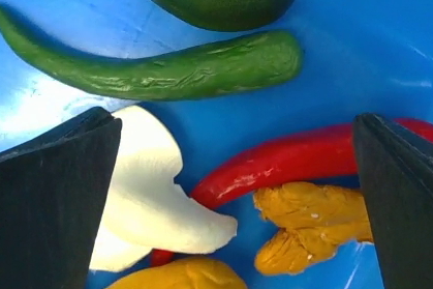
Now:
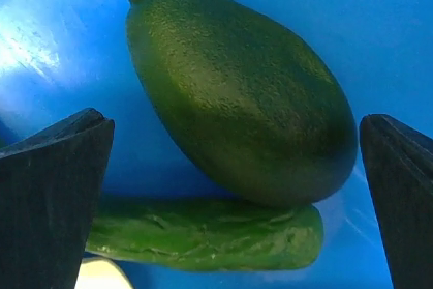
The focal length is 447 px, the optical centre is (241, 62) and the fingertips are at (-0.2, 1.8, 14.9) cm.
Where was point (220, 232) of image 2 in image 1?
[208, 60]
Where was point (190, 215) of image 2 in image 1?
[183, 55]
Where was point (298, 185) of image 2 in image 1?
[258, 11]
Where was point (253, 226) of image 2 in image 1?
[234, 51]
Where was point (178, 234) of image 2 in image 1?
[175, 67]
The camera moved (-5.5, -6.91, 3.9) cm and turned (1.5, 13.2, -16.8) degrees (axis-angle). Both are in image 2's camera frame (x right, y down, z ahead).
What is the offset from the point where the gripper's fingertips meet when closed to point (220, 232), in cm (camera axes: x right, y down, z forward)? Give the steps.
Match in image 1: (208, 60)
Lens distortion: small
Corrected for the turn = (208, 60) rotated by (-1.5, -13.2, 16.8) degrees = (103, 46)
Disparity in y = 46 − 232 = -186 px
Pixels from centre = 46 − 62 = -16 px
Depth = (focal length × move down − pixels from centre × move ahead) / disparity = (447 × (-6.91) − (-16) × 3.9) / (-186) = (-3088.77 − (-62.4)) / (-186) = -3026.37 / (-186) = 16.3 cm
Right of the camera = (x − centre x) × depth / focal length = (220 − 241) × 16.3 / 447 = -0.8 cm
Down from the camera = (y − centre y) × depth / focal length = (232 − 62) × 16.3 / 447 = 6.2 cm
Offset = (right, down, depth) − fingertips = (-0.8, 6.2, 16.3) − (-0.2, 1.8, 14.9) = (-0.6, 4.4, 1.4) cm
Is that point where the fingertips would close? no
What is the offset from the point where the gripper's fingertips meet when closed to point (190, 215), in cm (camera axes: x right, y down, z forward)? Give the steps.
Match in image 1: (183, 55)
Lens distortion: small
Corrected for the turn = (183, 55) rotated by (-1.5, -13.2, 16.8) degrees = (78, 33)
Disparity in y = 33 − 215 = -182 px
Pixels from centre = 33 − 62 = -29 px
Depth = (focal length × move down − pixels from centre × move ahead) / disparity = (447 × (-6.91) − (-29) × 3.9) / (-182) = (-3088.77 − (-113.1)) / (-182) = -2975.67 / (-182) = 16.3 cm
Right of the camera = (x − centre x) × depth / focal length = (190 − 241) × 16.3 / 447 = -1.9 cm
Down from the camera = (y − centre y) × depth / focal length = (215 − 62) × 16.3 / 447 = 5.6 cm
Offset = (right, down, depth) − fingertips = (-1.9, 5.6, 16.3) − (-0.2, 1.8, 14.9) = (-1.7, 3.8, 1.4) cm
Is that point where the fingertips would close? no
